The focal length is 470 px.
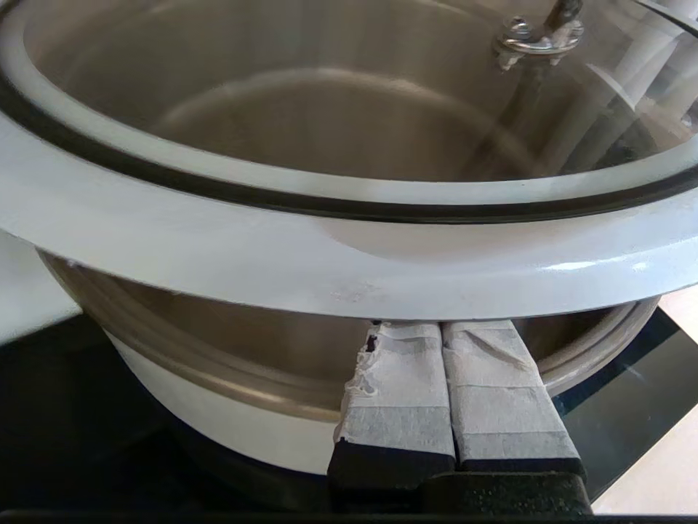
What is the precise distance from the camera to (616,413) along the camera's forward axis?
0.302 metres

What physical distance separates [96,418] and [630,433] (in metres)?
0.330

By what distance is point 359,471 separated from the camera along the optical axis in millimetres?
71

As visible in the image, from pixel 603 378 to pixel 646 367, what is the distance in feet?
0.125

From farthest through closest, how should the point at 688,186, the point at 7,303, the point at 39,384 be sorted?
the point at 39,384, the point at 7,303, the point at 688,186

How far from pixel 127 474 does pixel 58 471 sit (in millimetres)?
35

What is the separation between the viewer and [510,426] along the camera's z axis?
7.5 cm

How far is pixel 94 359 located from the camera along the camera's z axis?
0.302 m

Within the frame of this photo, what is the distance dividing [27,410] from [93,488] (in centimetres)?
6.4

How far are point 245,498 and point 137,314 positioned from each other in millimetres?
144

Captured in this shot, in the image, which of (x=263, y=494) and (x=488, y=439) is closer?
(x=488, y=439)

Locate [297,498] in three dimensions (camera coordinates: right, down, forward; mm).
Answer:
(-26, 120, 240)

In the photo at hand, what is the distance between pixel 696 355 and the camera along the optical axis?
1.089ft

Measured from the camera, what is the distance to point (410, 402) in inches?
3.18

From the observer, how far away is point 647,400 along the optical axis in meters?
0.309

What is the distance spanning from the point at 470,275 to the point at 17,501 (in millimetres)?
270

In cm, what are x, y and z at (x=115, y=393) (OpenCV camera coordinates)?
(-13.6, 7.7, 28.9)

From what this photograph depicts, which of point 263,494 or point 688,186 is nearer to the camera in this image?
point 688,186

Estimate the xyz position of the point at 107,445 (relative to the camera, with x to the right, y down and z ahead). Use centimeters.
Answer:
(-13.1, 10.1, 27.0)

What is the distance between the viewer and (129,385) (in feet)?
0.961

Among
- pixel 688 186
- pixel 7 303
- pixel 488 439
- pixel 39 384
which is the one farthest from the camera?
pixel 39 384

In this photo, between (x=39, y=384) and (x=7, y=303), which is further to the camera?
(x=39, y=384)

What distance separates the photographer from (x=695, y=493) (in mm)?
280
